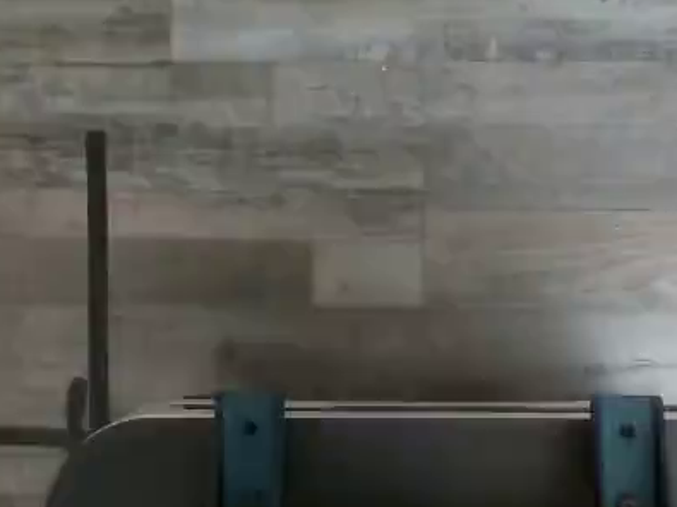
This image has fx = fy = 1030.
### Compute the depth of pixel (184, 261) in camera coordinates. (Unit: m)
0.998

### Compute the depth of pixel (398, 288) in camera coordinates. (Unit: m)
0.985

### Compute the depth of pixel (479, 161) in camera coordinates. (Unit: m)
0.986

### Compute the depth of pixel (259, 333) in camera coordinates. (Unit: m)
0.992

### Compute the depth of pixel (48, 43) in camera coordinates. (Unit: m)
1.009

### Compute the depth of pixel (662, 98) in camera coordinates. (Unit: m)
0.982

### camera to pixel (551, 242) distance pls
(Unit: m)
0.981

